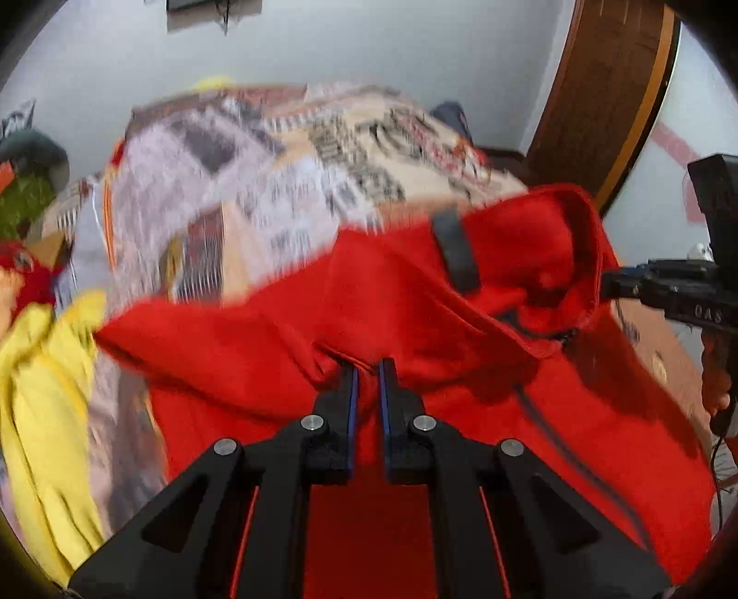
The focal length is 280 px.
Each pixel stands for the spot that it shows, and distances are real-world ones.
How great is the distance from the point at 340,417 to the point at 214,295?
237 millimetres

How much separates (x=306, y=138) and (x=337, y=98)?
163 mm

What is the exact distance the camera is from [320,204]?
288 mm

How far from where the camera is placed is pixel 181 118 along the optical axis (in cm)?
34.6

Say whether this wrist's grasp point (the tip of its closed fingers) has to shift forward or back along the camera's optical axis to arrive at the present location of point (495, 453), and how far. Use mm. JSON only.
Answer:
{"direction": "back", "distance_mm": 69}

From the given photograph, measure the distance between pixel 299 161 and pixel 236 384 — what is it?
0.37 metres

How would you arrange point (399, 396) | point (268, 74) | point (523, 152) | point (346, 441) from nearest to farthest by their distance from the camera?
point (346, 441), point (399, 396), point (268, 74), point (523, 152)

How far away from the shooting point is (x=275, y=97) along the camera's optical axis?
1.550 ft

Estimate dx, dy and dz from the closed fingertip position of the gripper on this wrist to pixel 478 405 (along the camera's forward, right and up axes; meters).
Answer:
(0.018, 0.064, -0.028)

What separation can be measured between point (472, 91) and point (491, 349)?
6.036ft

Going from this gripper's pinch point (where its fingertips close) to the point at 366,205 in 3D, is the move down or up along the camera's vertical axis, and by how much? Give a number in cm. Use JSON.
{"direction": "up", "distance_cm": 12.6}

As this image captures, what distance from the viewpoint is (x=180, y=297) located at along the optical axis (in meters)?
0.26

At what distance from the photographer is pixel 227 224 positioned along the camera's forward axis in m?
0.30

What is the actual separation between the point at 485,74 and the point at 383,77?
0.69 m

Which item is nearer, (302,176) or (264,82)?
(302,176)

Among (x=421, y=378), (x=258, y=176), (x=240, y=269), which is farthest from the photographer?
(x=258, y=176)

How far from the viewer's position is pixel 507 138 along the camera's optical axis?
1705 millimetres

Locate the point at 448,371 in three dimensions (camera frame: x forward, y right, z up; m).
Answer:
(0.131, 0.038, -0.036)

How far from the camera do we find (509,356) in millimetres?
130

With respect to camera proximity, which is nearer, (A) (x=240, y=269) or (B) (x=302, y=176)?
(A) (x=240, y=269)

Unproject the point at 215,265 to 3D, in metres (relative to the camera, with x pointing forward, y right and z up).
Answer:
(0.280, -0.171, 0.036)

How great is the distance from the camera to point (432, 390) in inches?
5.31

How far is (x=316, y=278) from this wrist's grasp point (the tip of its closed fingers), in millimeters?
100

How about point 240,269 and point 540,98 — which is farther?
point 540,98

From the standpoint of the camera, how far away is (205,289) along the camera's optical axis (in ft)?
0.87

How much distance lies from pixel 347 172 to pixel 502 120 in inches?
75.45

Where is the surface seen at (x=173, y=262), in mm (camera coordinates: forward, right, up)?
(280, -236, 42)
